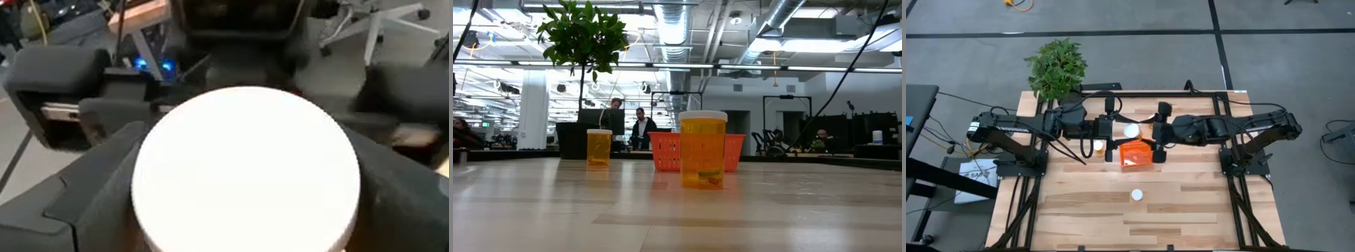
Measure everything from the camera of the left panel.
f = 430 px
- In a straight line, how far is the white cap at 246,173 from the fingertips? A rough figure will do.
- 3 cm
